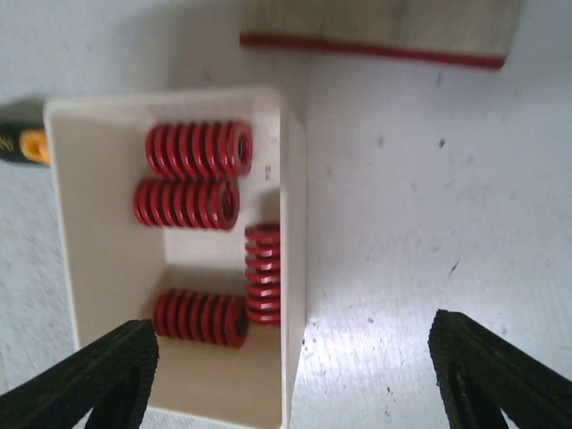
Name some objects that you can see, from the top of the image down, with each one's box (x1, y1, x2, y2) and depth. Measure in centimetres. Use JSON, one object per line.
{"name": "white plastic bin", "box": [45, 88, 307, 428], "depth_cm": 18.6}
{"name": "red coil spring", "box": [146, 122, 252, 178], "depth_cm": 17.8}
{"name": "black and orange tool", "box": [0, 122, 51, 166], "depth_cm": 20.7}
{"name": "red coil spring", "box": [133, 179, 240, 230], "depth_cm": 19.0}
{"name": "red coil spring", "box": [245, 223, 281, 326], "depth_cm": 18.6}
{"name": "red coil spring", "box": [153, 289, 248, 348], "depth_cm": 19.9}

